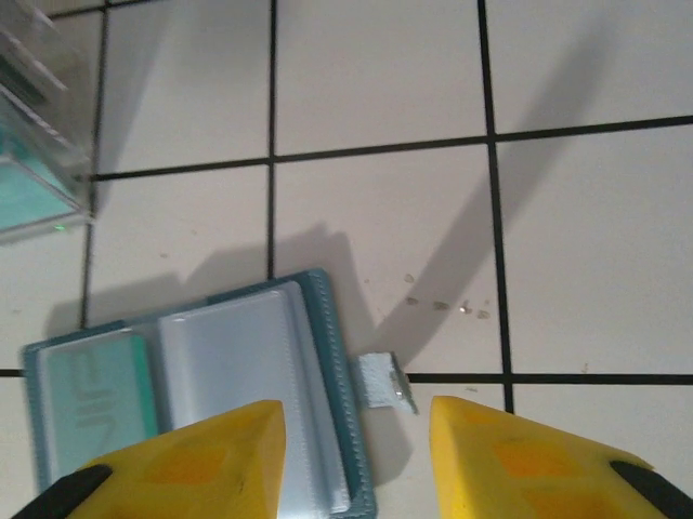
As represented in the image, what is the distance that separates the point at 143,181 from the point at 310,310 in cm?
11.2

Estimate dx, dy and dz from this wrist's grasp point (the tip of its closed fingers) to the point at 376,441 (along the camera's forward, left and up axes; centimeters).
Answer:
(8.2, -1.0, -3.9)

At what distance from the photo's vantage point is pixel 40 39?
0.21 m

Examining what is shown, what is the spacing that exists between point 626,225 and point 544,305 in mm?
45

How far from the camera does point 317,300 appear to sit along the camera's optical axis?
0.607 feet

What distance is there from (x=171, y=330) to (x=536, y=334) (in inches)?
6.21

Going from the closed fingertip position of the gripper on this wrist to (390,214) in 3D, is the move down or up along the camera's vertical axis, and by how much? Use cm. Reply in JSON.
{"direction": "up", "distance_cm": 5.6}

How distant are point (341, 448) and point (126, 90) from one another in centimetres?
21.1

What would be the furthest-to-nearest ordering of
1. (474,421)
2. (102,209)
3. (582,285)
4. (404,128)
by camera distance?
(102,209)
(404,128)
(582,285)
(474,421)

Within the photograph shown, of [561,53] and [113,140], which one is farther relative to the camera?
[113,140]

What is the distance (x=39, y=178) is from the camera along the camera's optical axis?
19.5 centimetres

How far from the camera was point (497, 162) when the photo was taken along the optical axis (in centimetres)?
18.1

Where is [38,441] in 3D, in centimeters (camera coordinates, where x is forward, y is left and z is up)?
(20.2, 14.7, -8.5)

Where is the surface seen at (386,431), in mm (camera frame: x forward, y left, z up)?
(175, -16, -69)

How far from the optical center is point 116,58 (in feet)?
0.76

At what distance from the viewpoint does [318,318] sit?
0.603 feet

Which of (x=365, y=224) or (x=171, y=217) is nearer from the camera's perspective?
(x=365, y=224)

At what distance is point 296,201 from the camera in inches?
7.77

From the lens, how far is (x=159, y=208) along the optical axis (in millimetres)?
212

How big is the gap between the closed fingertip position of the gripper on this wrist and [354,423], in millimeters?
84

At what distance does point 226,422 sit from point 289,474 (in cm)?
11.1

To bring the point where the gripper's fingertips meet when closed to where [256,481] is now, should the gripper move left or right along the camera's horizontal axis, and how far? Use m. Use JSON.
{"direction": "left", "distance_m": 0.017}

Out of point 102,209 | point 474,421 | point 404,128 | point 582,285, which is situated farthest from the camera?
point 102,209

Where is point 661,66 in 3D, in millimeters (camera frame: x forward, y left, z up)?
(172, -128, 80)

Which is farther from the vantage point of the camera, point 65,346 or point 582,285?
point 65,346

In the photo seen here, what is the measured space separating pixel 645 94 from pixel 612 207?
4.9cm

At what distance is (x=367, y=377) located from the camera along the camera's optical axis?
17.7 centimetres
